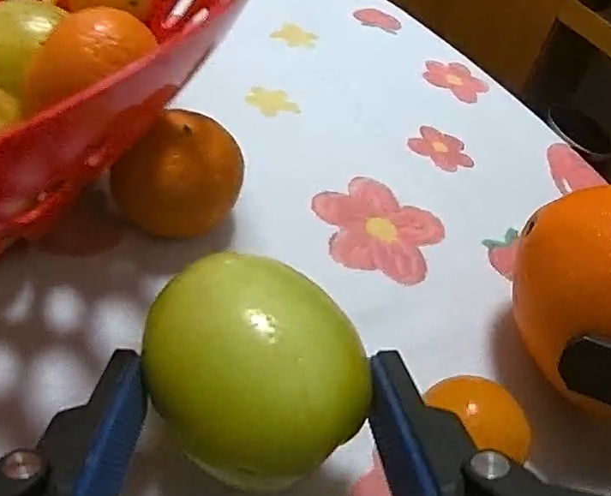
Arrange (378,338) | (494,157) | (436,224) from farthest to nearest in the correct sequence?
(494,157) > (436,224) > (378,338)

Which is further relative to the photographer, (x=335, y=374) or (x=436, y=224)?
(x=436, y=224)

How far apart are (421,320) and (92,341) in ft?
0.38

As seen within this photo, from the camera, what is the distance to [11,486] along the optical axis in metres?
0.07

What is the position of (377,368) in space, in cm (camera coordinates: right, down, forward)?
(1.6, 2.7, 11.5)

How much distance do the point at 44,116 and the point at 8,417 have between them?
98 millimetres

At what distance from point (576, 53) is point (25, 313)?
1600mm

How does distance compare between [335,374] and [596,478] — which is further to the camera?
[596,478]

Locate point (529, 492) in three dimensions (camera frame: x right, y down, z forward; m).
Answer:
(0.037, 0.040, 0.074)

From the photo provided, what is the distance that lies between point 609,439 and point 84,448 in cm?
18.7

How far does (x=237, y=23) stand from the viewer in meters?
0.30

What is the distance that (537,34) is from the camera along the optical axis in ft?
3.96

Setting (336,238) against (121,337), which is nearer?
(121,337)

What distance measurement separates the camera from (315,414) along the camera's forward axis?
100mm

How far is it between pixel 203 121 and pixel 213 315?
0.302ft

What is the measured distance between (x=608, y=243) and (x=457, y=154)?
134mm

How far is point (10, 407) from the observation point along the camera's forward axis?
133 mm

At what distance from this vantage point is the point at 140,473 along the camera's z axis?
0.13 metres

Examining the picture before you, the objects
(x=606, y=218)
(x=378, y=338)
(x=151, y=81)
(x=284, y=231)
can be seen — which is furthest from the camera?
(x=284, y=231)

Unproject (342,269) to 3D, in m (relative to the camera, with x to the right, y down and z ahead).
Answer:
(0.014, 0.008, 0.197)

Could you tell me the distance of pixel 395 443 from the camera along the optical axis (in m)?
0.10

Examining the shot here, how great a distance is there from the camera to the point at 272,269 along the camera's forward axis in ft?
0.38

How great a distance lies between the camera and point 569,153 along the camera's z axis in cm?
29.8
